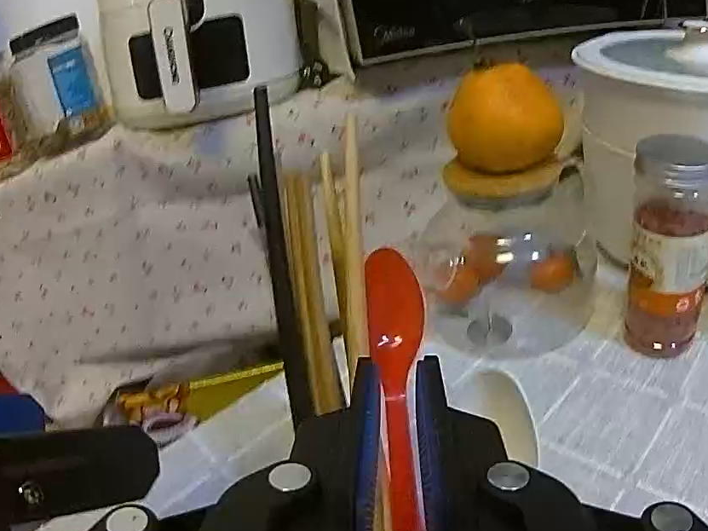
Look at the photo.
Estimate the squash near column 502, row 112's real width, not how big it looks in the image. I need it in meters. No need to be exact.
0.08
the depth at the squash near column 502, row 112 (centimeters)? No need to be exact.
31
